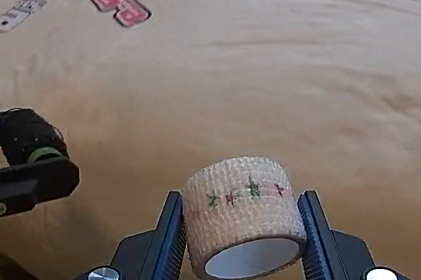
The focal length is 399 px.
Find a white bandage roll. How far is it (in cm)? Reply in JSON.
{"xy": [243, 222], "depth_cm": 9.8}
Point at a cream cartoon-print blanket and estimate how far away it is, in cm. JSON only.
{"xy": [369, 71], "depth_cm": 22.0}
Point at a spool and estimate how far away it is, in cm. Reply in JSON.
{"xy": [33, 138], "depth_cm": 15.6}
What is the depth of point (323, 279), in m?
0.08
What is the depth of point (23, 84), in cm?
28.7
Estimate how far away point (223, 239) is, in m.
0.10
